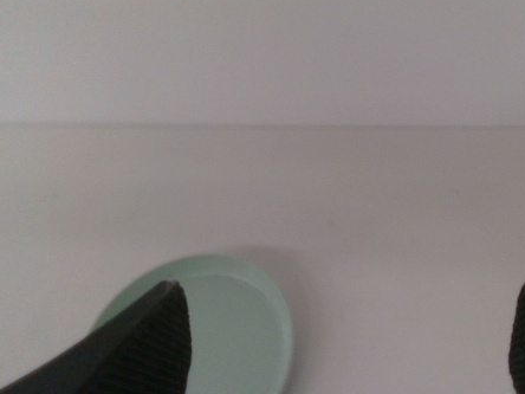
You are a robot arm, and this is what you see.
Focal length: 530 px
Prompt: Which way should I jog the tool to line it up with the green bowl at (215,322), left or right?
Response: left

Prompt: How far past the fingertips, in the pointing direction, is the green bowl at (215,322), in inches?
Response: 12.6

